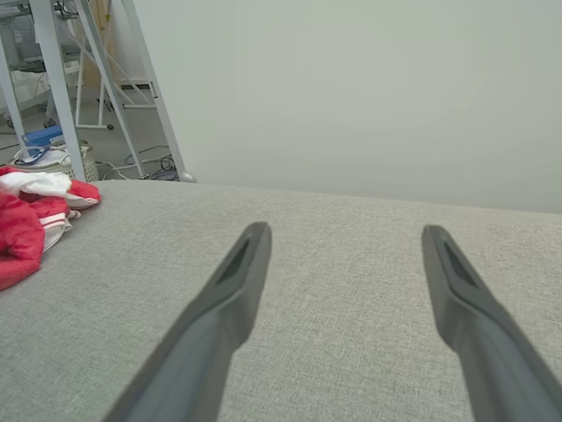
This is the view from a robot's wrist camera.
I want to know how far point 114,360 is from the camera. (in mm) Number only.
293

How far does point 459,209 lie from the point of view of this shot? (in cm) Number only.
39.9

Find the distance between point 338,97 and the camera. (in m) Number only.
0.636

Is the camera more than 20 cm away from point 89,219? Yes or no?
yes

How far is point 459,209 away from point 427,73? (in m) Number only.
0.255

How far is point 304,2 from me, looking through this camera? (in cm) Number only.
58.1

